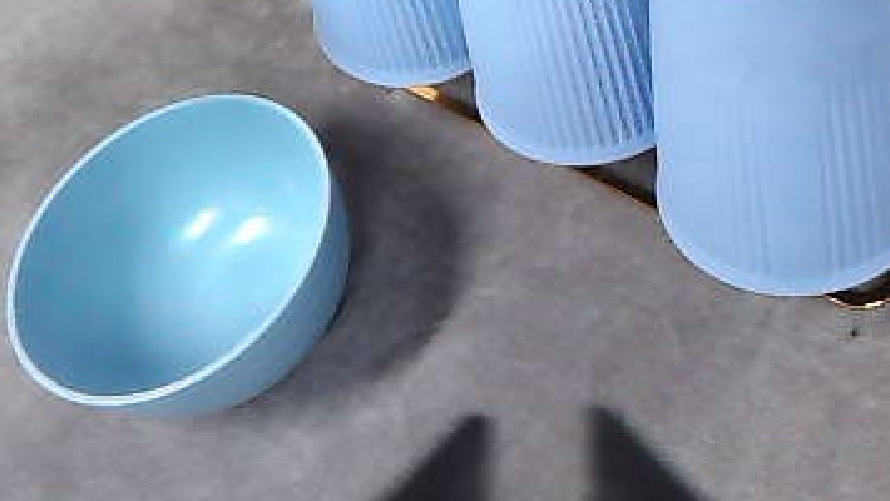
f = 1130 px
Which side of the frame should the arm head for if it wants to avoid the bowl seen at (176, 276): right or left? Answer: right
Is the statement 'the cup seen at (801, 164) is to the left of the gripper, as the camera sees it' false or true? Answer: false
